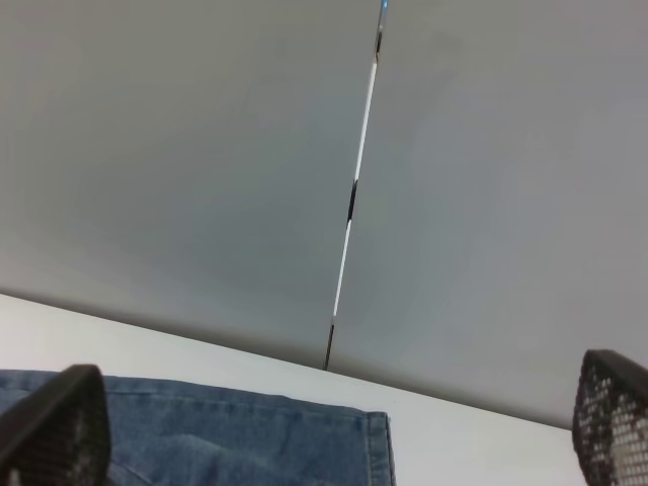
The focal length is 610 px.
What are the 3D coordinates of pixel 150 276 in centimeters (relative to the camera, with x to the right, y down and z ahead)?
(-17.3, 3.2, 60.9)

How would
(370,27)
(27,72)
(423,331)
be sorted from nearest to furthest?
(370,27), (27,72), (423,331)

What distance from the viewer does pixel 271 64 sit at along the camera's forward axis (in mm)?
446

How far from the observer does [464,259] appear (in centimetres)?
52.0

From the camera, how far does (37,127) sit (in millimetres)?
523

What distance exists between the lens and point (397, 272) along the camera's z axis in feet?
1.781

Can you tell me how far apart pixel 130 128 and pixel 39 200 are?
0.137 m

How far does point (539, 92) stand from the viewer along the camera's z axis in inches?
16.70

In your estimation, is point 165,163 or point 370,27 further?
point 165,163

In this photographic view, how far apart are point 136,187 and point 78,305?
0.187 meters

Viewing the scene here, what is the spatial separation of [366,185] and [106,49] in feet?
0.726

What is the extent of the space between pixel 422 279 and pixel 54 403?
18.39 inches

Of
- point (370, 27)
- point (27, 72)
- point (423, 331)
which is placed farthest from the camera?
point (423, 331)

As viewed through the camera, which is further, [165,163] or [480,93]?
[165,163]

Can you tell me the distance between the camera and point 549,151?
0.448 m

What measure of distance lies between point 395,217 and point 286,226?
9.6cm

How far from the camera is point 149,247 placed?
583mm

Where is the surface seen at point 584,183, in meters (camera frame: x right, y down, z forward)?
(0.190, -0.044, 0.458)

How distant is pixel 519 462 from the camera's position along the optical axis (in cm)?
57.8

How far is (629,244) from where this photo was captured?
0.482 meters

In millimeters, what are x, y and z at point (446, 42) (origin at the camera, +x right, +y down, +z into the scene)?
(80, -135, 414)

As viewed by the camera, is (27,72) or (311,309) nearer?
(27,72)

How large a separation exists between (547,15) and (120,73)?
0.308m
